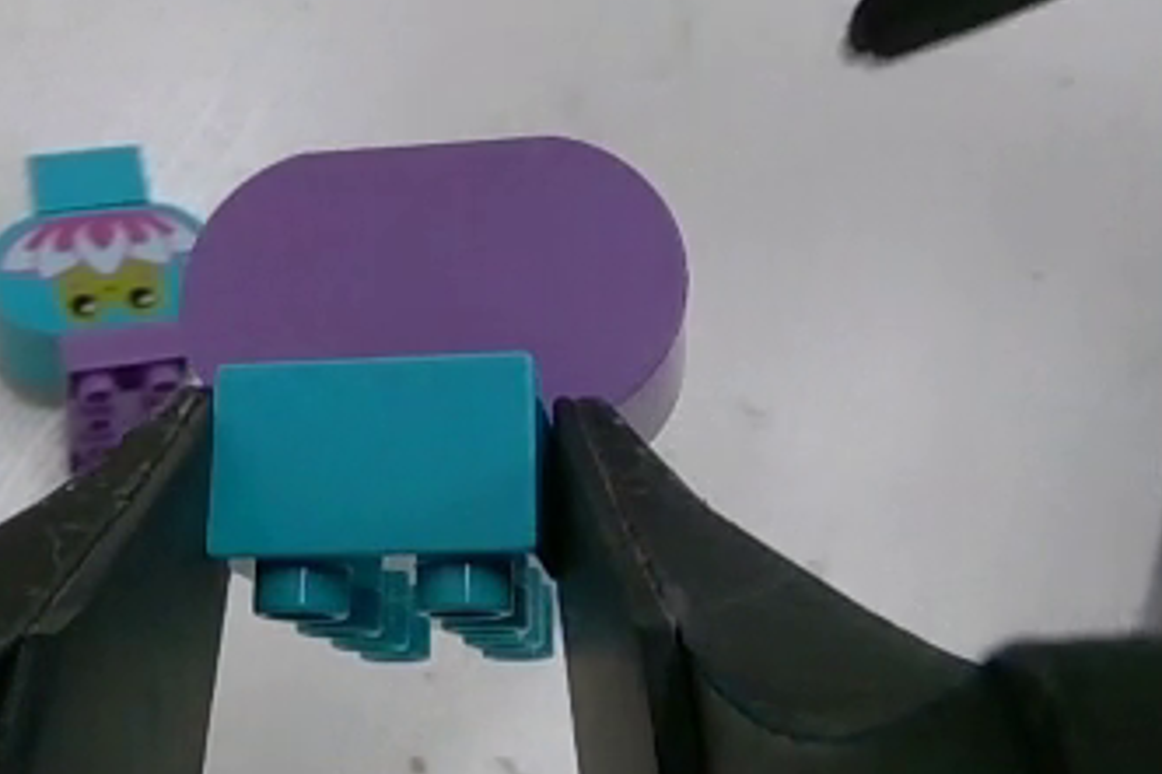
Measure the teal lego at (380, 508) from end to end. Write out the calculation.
Real size ≈ 3.0 cm
Edges: (210, 513), (536, 505)
Size in the image = √((536 − 210)² + (513 − 505)²) = 326 px
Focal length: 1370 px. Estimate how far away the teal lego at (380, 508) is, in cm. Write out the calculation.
Depth = focal length × real size / size in the image = 1370 × 3.0 / 326 = 12.6 cm
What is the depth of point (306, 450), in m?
0.13
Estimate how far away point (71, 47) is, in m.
0.43
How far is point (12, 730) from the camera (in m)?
0.07
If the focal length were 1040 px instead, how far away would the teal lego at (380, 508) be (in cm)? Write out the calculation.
Depth = focal length × real size / size in the image = 1040 × 3.0 / 326 = 9.6 cm
